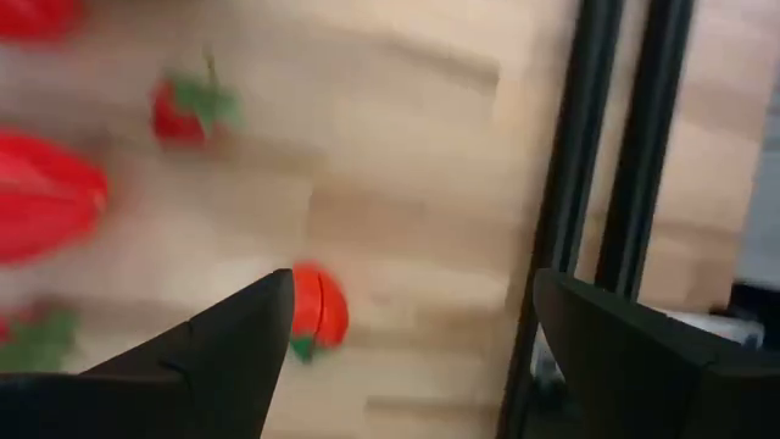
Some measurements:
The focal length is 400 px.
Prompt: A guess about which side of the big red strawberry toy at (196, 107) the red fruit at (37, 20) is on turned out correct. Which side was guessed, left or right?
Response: Left

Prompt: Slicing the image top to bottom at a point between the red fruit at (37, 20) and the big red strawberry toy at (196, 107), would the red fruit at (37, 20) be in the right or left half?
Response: Left

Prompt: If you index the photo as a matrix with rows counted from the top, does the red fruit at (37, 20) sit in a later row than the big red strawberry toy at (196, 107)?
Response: No

